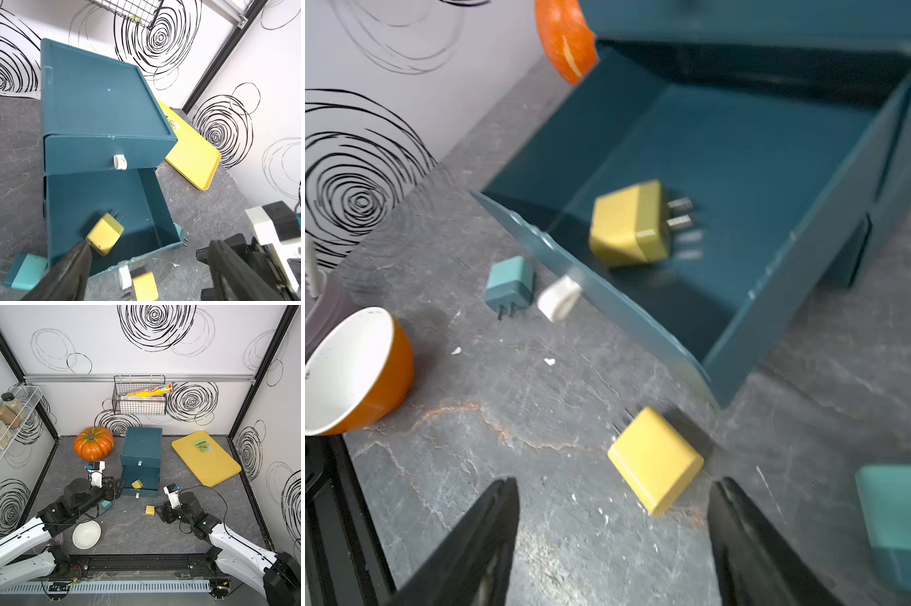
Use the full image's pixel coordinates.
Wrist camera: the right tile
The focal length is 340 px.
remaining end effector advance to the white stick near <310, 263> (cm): 26.1
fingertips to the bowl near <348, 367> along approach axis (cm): 22.2
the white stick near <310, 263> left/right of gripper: left
